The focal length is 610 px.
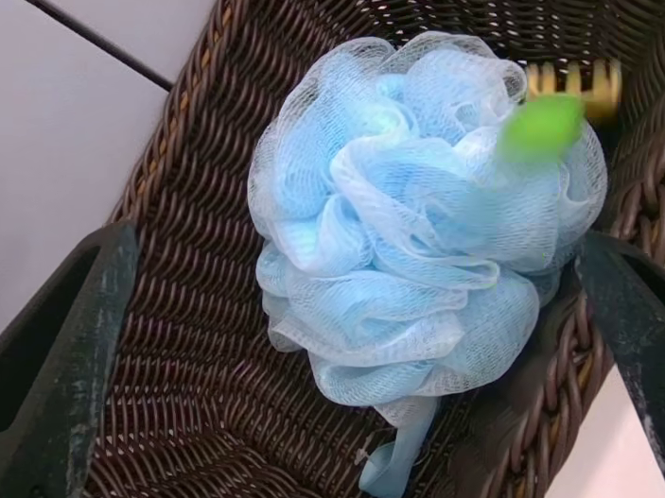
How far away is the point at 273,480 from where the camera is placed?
0.294 metres

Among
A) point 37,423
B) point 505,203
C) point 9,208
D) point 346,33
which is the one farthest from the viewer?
point 346,33

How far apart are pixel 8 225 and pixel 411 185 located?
157 mm

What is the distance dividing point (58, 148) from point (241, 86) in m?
0.087

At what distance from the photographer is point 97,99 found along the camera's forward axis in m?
0.243

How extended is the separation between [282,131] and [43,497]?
0.506 ft

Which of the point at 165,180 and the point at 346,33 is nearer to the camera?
the point at 165,180

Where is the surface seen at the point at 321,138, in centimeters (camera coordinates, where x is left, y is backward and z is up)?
(0.4, -20.5, 3.7)

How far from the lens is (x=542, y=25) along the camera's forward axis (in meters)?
0.267

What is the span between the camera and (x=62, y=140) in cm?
23.7

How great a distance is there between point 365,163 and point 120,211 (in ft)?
0.412

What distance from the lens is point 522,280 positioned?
204mm

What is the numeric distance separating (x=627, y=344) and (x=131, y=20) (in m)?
0.216

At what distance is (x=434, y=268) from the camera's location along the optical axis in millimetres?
197

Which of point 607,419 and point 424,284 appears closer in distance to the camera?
point 424,284

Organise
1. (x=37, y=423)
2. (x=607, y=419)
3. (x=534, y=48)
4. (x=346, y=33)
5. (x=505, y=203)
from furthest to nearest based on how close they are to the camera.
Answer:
(x=346, y=33), (x=534, y=48), (x=607, y=419), (x=505, y=203), (x=37, y=423)

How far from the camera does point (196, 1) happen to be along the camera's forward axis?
0.856 ft

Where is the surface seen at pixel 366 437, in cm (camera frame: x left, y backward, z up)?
(-1.6, -29.1, -9.0)

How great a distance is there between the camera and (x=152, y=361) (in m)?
0.295

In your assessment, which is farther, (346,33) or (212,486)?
(346,33)

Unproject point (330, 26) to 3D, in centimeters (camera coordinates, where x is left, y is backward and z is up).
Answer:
(0.1, -30.6, 11.1)

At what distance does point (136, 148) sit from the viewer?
26.7 cm

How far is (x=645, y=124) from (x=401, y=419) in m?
0.139
